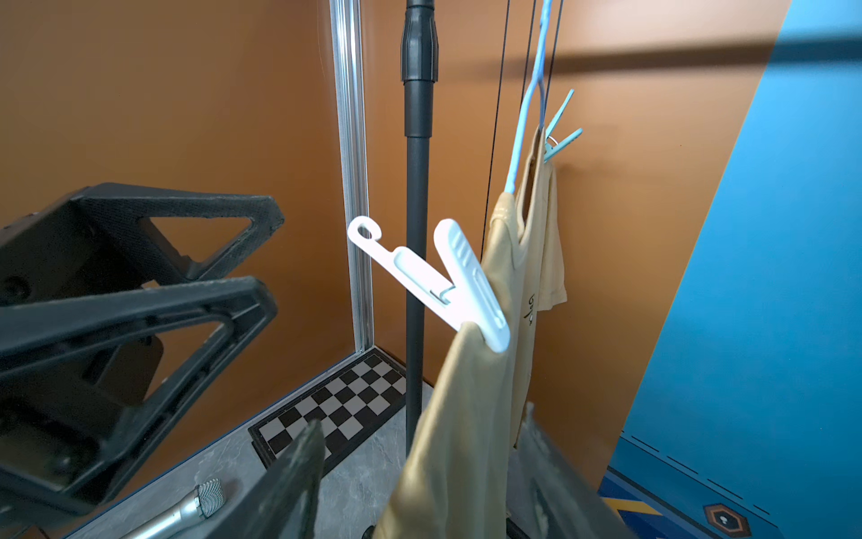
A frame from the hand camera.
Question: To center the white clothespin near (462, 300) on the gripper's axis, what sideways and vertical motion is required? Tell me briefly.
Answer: 0.015 m right and 0.024 m up, then it's aligned.

